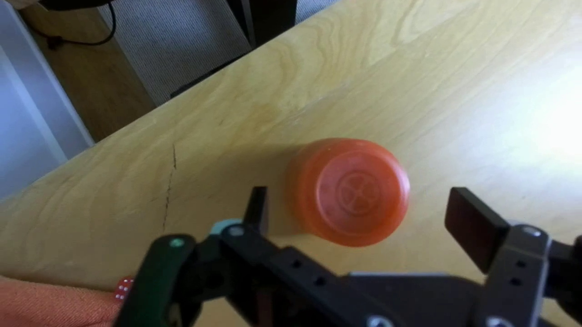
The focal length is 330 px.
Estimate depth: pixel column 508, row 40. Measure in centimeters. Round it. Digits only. 30
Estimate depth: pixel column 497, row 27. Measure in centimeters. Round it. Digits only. 30
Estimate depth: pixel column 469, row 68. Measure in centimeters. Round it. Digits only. 30
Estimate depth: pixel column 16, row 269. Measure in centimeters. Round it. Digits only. 28
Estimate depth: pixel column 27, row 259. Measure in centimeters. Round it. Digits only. 28
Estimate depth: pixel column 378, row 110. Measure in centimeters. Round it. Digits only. 29
